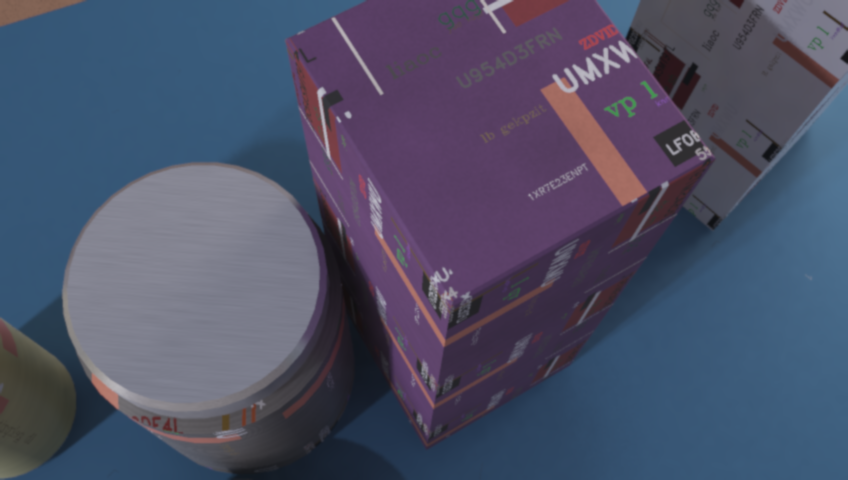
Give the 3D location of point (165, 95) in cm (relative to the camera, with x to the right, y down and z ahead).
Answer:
(-11.7, -6.6, 43.9)

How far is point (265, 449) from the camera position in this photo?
333mm

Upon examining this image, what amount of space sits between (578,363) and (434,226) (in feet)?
0.690

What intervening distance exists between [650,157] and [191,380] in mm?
142

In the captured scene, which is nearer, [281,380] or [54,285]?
[281,380]

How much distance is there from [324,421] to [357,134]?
0.559 ft

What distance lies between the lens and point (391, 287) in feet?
0.853

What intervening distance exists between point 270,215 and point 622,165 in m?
0.120

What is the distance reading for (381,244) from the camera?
0.241m

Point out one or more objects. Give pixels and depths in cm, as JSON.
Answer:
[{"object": "box", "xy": [485, 187], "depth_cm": 21.0}]

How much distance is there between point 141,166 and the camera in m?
0.427

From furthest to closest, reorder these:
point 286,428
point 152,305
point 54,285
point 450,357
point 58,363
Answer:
1. point 54,285
2. point 58,363
3. point 286,428
4. point 152,305
5. point 450,357

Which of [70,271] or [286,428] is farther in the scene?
[286,428]

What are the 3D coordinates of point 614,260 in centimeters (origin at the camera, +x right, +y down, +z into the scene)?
(5.0, 0.5, 25.3)

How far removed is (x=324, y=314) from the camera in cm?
29.0

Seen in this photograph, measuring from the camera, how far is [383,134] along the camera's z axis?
0.701 feet

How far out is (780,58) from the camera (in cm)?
31.3

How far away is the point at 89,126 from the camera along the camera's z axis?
43.3 cm
